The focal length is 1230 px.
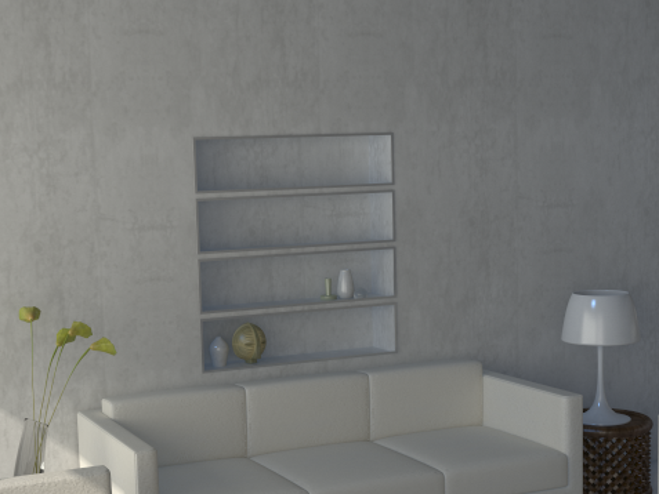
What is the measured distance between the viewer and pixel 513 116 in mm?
5720

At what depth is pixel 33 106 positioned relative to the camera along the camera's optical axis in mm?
4758

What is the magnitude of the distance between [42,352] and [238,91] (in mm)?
1346

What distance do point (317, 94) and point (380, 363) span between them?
1.23m

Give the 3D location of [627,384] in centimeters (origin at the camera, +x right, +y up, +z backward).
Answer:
(147, -68, -610)

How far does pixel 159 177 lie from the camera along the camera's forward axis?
16.4 ft

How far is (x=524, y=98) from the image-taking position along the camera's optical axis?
5.74 meters

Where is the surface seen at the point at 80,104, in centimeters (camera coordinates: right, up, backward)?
(-98, 56, -484)

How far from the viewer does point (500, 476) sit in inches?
188

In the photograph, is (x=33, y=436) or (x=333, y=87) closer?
(x=33, y=436)

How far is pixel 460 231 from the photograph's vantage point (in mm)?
5636

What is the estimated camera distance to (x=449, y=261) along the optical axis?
5.62 meters

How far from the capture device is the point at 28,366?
15.7 ft

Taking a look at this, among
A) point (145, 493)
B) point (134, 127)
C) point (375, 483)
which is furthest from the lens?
point (134, 127)

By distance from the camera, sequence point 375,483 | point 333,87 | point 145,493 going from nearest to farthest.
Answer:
point 145,493
point 375,483
point 333,87

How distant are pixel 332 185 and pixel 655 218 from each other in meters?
1.78

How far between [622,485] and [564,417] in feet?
2.34

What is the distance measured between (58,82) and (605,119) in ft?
8.67

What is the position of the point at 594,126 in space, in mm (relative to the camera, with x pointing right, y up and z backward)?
(1256, 571, -5923)

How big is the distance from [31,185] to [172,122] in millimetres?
637

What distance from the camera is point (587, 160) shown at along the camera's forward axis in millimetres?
5920

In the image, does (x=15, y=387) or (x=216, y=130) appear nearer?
(x=15, y=387)

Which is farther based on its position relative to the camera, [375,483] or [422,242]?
[422,242]
